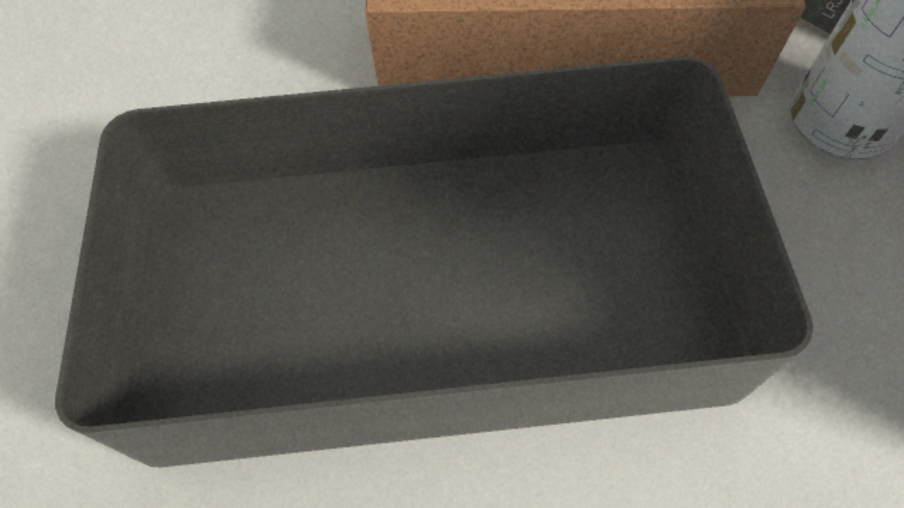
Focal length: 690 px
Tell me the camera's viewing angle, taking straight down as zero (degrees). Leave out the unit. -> 28
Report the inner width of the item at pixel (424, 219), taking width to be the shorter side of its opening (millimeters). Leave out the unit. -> 135
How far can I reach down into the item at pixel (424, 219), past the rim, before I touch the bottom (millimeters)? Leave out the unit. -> 57
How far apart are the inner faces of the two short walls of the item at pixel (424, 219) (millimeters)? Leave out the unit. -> 260
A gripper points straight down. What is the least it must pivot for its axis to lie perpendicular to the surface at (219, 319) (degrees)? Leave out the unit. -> 0
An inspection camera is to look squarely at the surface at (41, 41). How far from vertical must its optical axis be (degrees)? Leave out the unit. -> 0
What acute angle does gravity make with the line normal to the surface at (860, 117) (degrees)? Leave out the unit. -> 90
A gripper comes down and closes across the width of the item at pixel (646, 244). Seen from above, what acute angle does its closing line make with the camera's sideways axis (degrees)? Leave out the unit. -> 87
